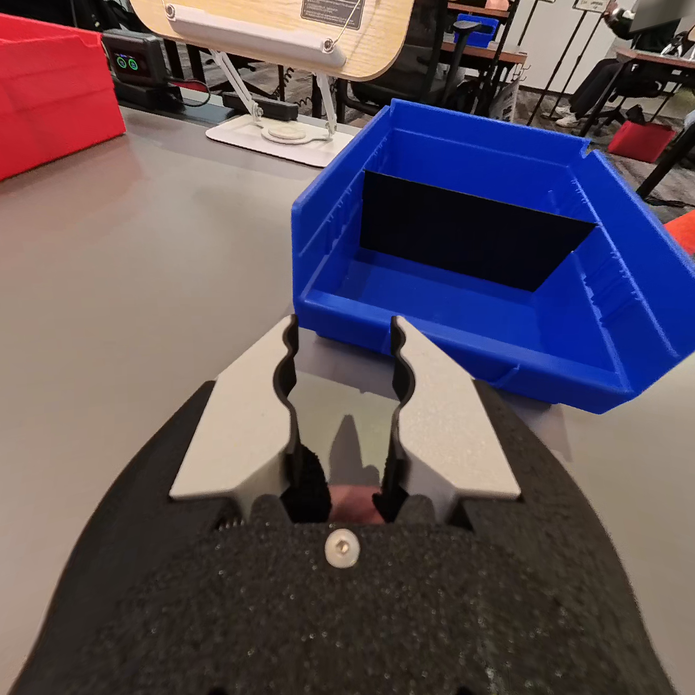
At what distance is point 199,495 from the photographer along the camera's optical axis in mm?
62

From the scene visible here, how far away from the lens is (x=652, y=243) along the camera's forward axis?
181mm

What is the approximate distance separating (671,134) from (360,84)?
3406 millimetres

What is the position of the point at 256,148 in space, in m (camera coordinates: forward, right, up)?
(0.449, -0.140, 0.307)

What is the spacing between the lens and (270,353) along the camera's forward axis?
105mm

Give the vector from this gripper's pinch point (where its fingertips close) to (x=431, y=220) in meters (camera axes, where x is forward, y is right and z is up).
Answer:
(0.114, 0.078, 0.101)

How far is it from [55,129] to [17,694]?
53.4cm

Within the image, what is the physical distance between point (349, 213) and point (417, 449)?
21.6 cm

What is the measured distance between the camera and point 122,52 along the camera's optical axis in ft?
1.56

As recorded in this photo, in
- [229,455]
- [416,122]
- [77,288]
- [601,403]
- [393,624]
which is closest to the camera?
[393,624]

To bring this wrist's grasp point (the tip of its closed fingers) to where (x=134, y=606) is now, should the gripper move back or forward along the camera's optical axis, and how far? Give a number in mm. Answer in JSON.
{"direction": "back", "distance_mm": 109}

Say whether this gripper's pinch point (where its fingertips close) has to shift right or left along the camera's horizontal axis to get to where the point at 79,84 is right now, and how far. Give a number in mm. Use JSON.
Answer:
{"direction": "left", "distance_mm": 329}

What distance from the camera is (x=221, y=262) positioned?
0.906 feet

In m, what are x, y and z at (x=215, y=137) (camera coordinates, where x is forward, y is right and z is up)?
(0.459, -0.207, 0.330)

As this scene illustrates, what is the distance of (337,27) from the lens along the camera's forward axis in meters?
0.33

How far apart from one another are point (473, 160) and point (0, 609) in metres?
0.49

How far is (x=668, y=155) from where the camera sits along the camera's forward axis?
1908 mm

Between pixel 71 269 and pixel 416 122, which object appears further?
pixel 416 122

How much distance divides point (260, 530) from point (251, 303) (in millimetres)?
217

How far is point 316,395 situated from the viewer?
199mm

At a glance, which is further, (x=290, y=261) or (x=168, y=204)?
(x=168, y=204)

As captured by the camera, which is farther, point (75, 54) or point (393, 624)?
point (75, 54)

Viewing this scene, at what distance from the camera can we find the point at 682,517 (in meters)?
0.17

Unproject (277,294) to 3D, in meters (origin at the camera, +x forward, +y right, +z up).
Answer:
(0.258, -0.062, 0.047)

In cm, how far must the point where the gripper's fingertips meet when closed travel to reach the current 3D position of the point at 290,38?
37.3

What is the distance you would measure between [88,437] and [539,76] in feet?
23.25

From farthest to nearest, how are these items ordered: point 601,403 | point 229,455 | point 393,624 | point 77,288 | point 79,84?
point 79,84 → point 77,288 → point 601,403 → point 229,455 → point 393,624
